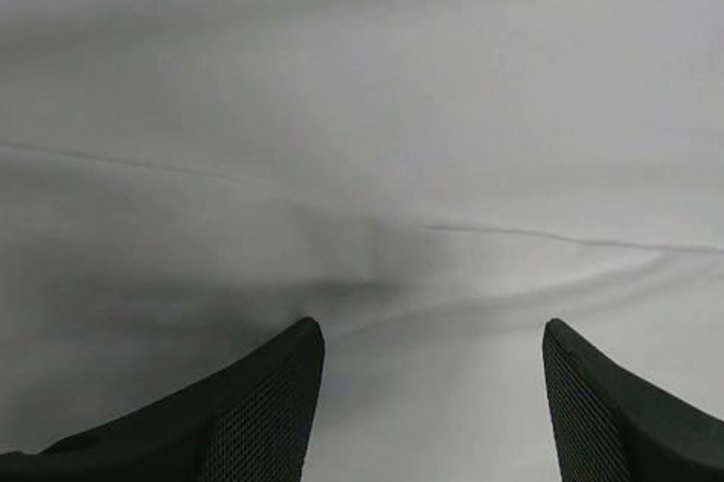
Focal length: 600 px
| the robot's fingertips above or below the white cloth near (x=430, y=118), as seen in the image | Below. |
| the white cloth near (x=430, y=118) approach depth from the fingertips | 4.6 centimetres. |
